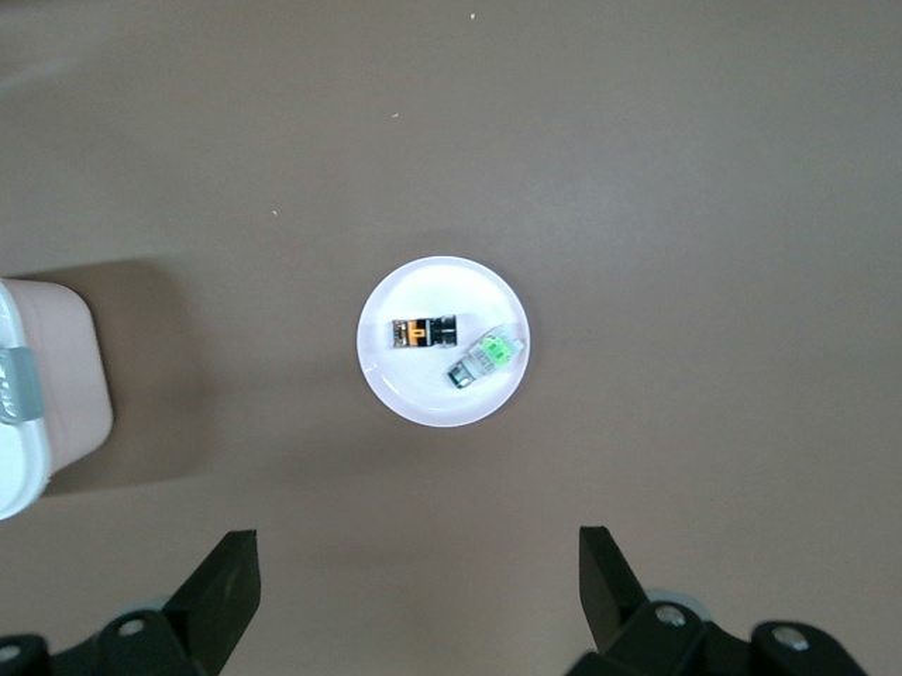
<question>Would you mind estimating how wide the plate at pixel (x=440, y=285) is?
A. 69 centimetres
B. 18 centimetres
C. 36 centimetres
D. 133 centimetres</question>
<answer>B.</answer>
<question>How far back from the lens is the plate at pixel (x=440, y=285)?
A. 27 centimetres
B. 59 centimetres</question>
<answer>B.</answer>
